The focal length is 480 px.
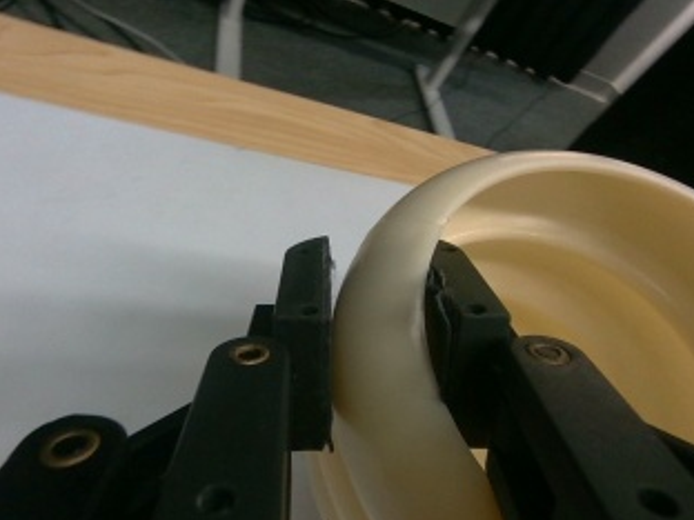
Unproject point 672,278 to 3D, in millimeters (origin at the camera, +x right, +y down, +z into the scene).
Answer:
(119, 7, 181)

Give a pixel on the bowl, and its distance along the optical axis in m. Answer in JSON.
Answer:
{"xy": [621, 272], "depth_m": 0.185}

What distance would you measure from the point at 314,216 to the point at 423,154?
16.4 cm

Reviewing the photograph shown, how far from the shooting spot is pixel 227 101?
0.33 m

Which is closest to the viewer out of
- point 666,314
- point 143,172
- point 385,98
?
point 666,314

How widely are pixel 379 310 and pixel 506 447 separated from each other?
31mm

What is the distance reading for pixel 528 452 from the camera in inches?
2.62

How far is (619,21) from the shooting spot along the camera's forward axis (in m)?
2.25

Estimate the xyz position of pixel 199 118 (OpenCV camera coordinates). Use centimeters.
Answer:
(-9.7, -9.2, 31.0)

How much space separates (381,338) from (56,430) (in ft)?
0.17

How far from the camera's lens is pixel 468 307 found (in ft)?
0.26

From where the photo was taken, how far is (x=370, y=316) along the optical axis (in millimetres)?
89

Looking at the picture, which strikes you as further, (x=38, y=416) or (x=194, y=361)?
(x=194, y=361)

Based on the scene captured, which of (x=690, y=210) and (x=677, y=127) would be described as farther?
(x=677, y=127)

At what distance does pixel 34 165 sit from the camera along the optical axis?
0.21m

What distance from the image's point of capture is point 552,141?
205.2 centimetres

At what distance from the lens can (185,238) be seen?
0.23 meters

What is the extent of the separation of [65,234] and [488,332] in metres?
0.19
